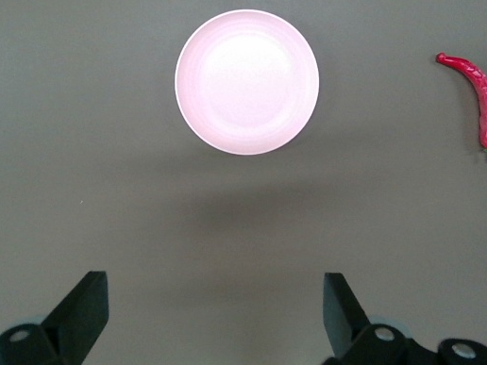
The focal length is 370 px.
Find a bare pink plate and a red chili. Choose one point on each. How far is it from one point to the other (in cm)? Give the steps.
Bare pink plate: pixel (246, 82), depth ~ 51.5 cm
Red chili: pixel (481, 96), depth ~ 50.8 cm
Gap across the image ~ 33.0 cm
Depth gap = 51.5 - 50.8 = 0.7 cm
Straight-line distance = sqrt(gap across the image**2 + depth gap**2) = sqrt(33.0**2 + 0.7**2) = 33.0 cm
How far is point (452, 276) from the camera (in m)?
0.567
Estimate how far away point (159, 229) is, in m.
0.565
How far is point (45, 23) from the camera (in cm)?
51.4
